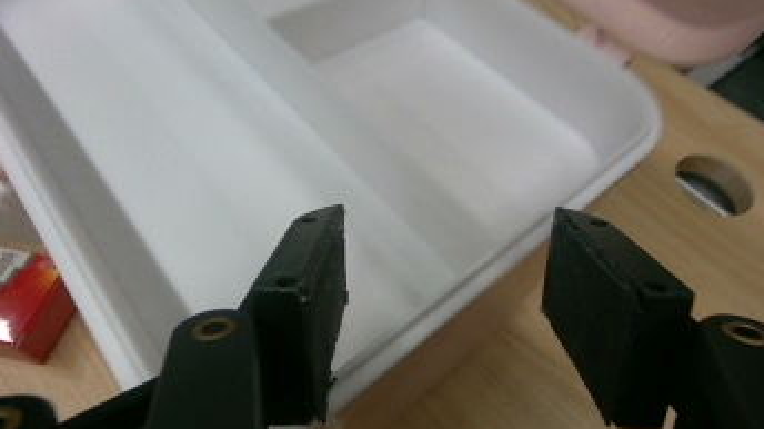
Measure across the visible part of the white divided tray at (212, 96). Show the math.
Real span ≈ 14.1 cm
Edges: (14, 183), (609, 183)
Span in the image = 609 − 14 = 595 px
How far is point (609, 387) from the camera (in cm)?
7.5
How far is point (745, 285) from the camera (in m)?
0.269
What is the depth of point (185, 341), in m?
0.064
